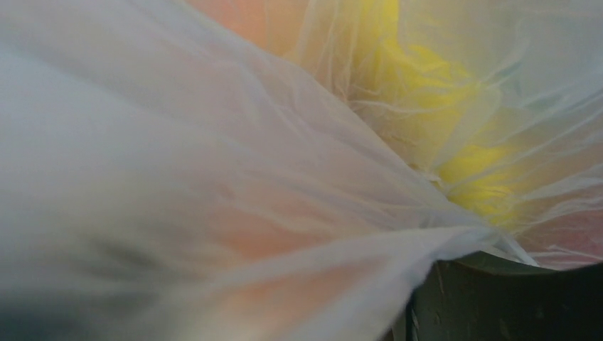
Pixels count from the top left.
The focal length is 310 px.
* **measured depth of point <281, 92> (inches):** 6.0
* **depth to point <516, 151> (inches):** 6.2
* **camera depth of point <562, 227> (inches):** 6.2
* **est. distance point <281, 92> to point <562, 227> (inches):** 6.3
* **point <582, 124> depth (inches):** 5.9
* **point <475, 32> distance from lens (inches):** 5.9
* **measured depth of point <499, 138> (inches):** 6.2
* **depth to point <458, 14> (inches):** 5.8
